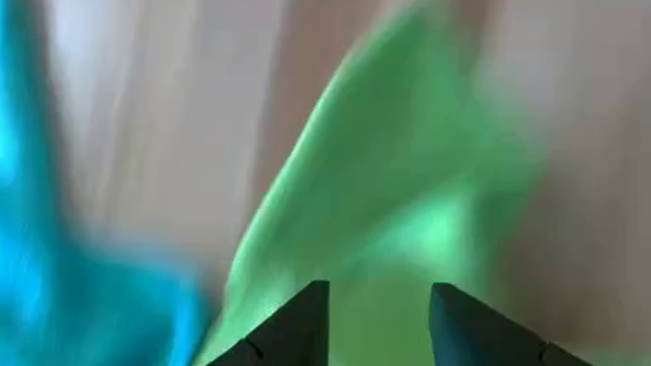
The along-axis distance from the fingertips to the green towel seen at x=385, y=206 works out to 0.07 metres.
